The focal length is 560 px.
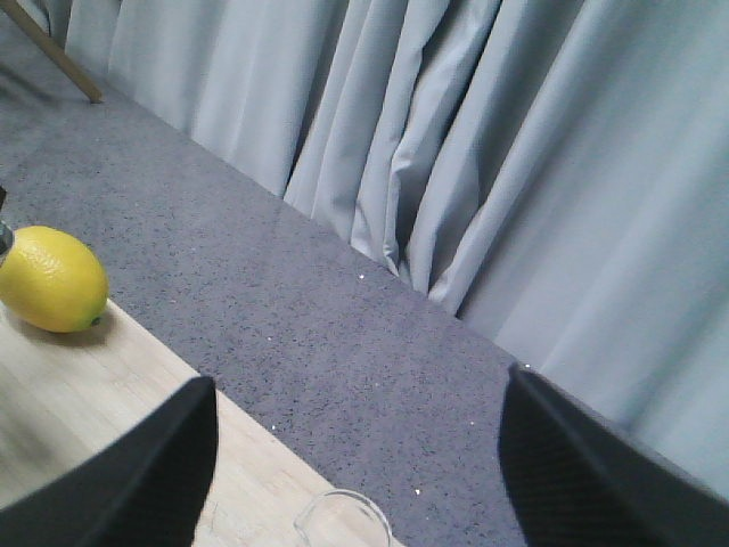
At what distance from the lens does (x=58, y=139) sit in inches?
27.10

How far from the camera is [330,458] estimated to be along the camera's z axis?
1.385ft

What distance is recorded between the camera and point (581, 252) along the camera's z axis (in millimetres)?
598

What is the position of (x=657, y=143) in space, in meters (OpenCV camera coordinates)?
(0.276, -0.113, 0.538)

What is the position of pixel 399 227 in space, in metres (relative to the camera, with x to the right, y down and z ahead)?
(0.037, -0.041, 0.677)

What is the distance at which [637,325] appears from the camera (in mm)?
564

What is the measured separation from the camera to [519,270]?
25.39 inches

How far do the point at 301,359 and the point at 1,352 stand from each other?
227 millimetres

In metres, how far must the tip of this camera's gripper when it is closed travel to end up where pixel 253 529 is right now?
0.26

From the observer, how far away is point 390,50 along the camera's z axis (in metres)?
0.63

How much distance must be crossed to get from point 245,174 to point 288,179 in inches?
2.72

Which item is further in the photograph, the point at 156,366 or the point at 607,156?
the point at 607,156

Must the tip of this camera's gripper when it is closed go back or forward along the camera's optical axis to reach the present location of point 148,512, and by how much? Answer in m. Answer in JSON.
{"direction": "back", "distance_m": 0.041}

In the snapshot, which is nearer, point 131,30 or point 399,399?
point 399,399

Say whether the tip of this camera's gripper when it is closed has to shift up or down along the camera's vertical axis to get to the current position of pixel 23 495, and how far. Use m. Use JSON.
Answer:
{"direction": "down", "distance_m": 0.095}

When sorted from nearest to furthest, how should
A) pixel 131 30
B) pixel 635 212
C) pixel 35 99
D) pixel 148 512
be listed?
pixel 148 512 → pixel 635 212 → pixel 35 99 → pixel 131 30

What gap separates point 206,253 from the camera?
593 millimetres

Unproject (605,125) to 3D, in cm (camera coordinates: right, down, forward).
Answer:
(23.8, -13.6, 56.5)

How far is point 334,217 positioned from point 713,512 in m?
0.67

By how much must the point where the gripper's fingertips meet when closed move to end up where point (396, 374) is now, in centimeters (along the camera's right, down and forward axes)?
(2.7, 7.7, 41.9)

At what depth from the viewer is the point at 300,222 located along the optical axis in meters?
0.73

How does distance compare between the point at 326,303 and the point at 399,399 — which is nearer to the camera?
the point at 399,399

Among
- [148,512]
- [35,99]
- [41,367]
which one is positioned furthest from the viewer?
[35,99]

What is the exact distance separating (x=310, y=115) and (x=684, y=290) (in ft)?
1.59

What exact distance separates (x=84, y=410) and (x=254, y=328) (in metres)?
0.18

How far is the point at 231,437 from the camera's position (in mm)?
383

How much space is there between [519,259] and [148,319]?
400 mm
